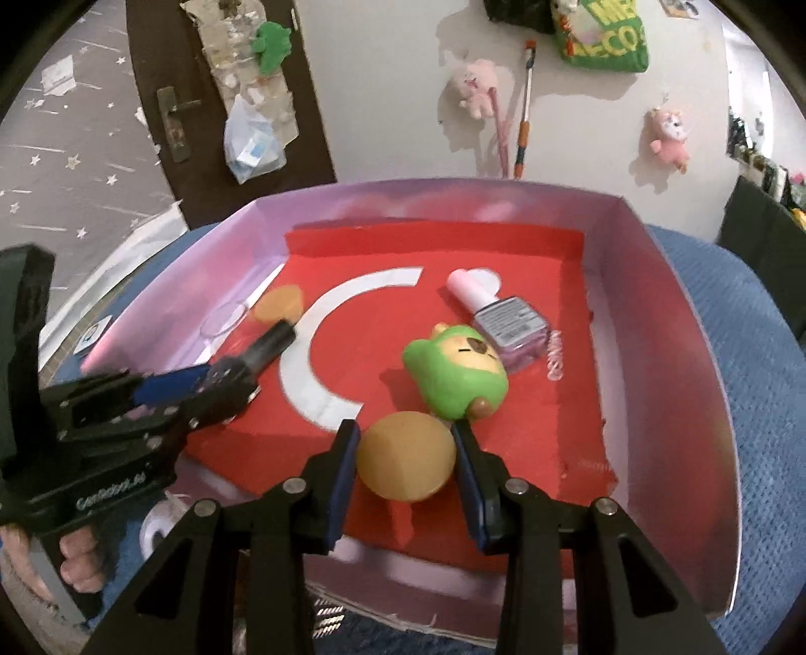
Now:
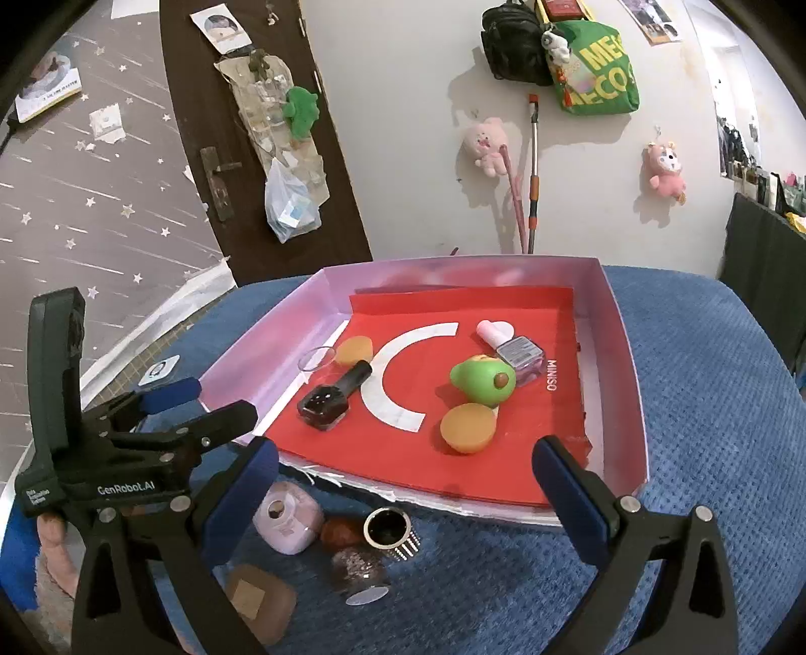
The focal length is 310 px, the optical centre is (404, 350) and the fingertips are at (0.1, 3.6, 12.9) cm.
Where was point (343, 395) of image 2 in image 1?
[251, 370]
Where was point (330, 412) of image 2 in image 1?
[229, 395]
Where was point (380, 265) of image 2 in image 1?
[327, 192]
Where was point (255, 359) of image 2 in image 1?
[171, 317]
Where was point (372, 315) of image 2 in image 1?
[311, 257]
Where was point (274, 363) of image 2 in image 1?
[191, 322]
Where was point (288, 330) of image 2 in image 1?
[212, 278]
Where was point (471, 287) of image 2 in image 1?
[443, 222]
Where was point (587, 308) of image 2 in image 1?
[600, 261]
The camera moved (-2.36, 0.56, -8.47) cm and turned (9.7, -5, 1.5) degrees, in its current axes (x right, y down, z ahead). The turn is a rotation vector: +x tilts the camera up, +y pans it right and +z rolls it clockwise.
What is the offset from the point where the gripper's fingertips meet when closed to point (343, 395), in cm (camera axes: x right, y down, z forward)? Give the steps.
Same point in image 1: (251, 370)
Lens distortion: too large to triangulate
Depth ≈ 24.8 cm
Right of the camera = (x - centre x) × depth / focal length = (343 - 404) × 24.8 / 310 = -4.9 cm
Down from the camera = (y - centre y) × depth / focal length = (395 - 350) × 24.8 / 310 = 3.6 cm
Offset = (right, down, depth) - fingertips = (-4.9, 3.6, 24.8) - (0.1, 3.6, 12.9) = (-5.0, 0.0, 11.9) cm
Would closing now pinch that exact spot? no
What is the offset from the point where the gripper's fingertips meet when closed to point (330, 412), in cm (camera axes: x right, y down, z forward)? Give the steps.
Same point in image 1: (229, 395)
Lens distortion: too large to triangulate
Depth ≈ 23.8 cm
Right of the camera ≈ -5.9 cm
Down from the camera ≈ 4.9 cm
Offset = (right, down, depth) - fingertips = (-5.9, 4.9, 23.8) - (0.1, 3.6, 12.9) = (-6.0, 1.3, 10.9) cm
Would closing now pinch that exact spot? no
